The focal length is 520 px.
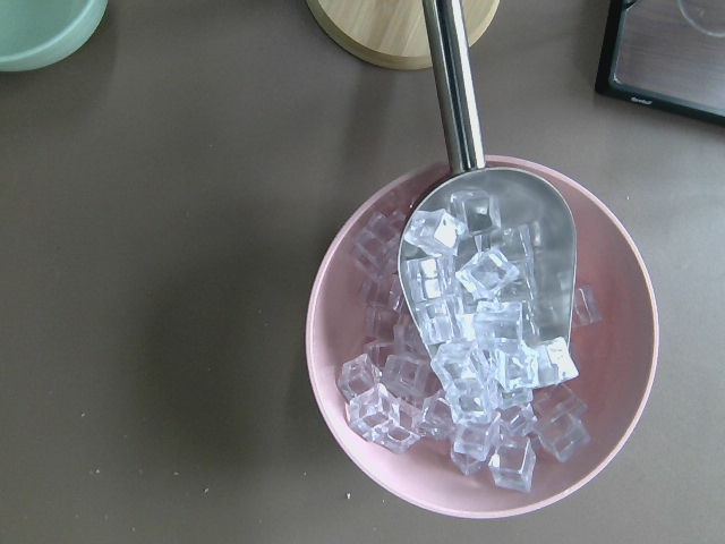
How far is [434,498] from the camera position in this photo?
0.291 metres

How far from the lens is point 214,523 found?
36.3cm

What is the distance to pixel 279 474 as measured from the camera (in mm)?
368

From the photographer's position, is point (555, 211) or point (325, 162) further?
point (325, 162)

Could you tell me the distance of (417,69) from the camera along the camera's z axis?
15.23 inches

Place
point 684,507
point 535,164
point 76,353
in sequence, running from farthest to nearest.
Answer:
point 684,507 > point 76,353 > point 535,164

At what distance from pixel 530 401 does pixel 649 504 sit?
0.166m

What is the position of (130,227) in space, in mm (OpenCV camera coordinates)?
(-160, -30, 360)

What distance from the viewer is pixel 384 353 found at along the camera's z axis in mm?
340

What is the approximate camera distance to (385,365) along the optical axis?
330 millimetres

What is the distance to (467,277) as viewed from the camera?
28.9 cm

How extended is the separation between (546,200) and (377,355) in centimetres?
14.1

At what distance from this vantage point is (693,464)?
0.407m

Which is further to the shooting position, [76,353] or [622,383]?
[76,353]

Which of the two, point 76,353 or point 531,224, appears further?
point 76,353

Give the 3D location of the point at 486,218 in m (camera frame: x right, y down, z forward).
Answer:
(0.069, -0.029, 0.293)

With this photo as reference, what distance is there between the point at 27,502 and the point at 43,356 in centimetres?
9.8

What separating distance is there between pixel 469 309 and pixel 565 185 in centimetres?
8.8

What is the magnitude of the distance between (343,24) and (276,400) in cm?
27.0

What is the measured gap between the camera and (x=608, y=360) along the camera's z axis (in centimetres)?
32.9

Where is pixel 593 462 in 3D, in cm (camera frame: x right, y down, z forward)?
(13.0, 10.9, 29.7)

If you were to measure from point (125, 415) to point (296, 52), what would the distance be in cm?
28.1

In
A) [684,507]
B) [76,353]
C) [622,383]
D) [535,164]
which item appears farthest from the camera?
[684,507]
